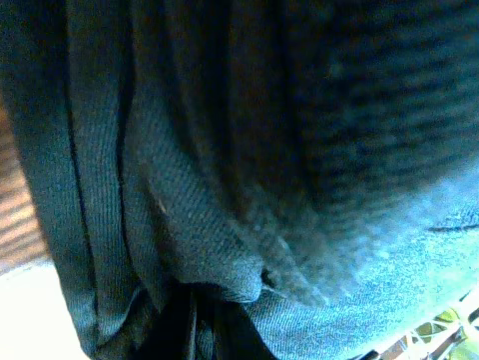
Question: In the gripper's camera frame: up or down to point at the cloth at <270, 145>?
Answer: Up.

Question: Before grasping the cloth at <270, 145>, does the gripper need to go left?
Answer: No.

